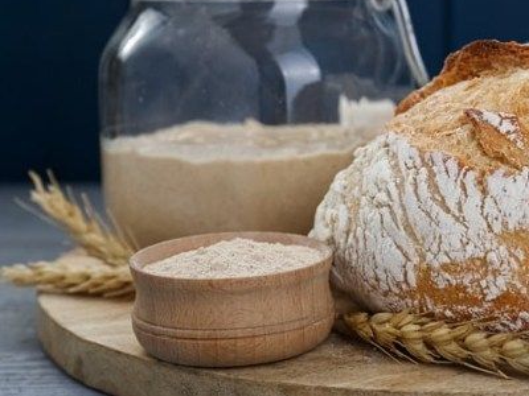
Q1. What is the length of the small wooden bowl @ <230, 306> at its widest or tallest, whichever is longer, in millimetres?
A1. 75 millimetres

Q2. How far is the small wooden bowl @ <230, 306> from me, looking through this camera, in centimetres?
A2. 73.2 centimetres

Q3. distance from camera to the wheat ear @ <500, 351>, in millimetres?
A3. 723 millimetres

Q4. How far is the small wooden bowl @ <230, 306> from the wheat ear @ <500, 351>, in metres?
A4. 0.102 metres

